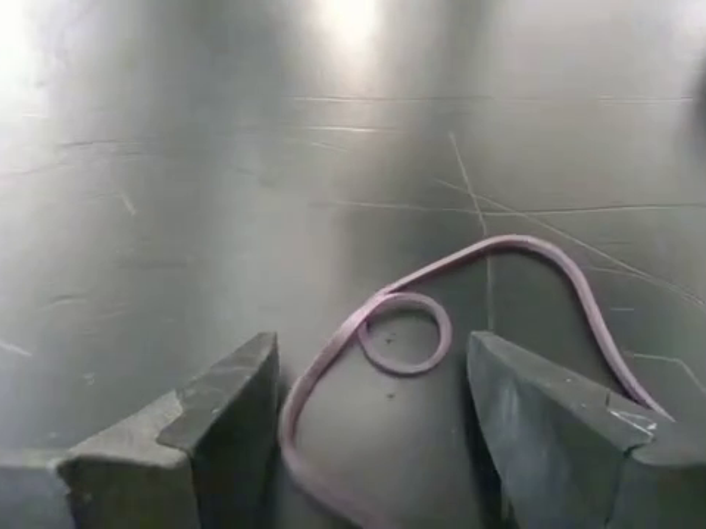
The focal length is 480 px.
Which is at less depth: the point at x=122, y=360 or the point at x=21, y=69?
the point at x=122, y=360
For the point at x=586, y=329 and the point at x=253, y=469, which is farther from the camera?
the point at x=586, y=329
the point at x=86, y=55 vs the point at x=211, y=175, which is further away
the point at x=86, y=55
